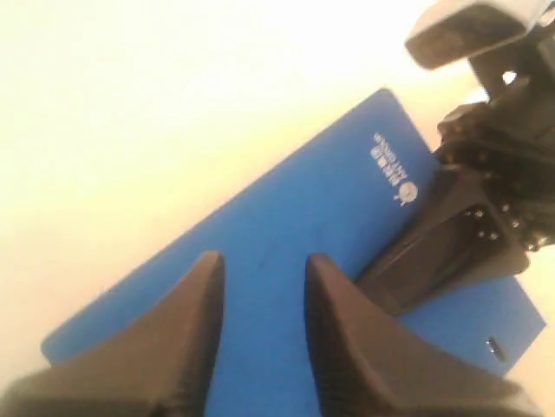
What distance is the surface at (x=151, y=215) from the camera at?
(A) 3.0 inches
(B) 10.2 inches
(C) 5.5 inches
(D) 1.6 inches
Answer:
(B) 10.2 inches
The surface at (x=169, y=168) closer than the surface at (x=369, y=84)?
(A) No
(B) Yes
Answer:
(B) Yes
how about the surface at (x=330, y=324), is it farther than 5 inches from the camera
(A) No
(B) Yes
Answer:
(A) No
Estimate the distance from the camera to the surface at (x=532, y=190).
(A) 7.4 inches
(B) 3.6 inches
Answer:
(A) 7.4 inches
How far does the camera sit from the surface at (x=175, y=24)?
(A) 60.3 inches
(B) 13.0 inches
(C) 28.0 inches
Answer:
(B) 13.0 inches
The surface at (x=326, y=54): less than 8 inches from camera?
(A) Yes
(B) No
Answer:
(B) No
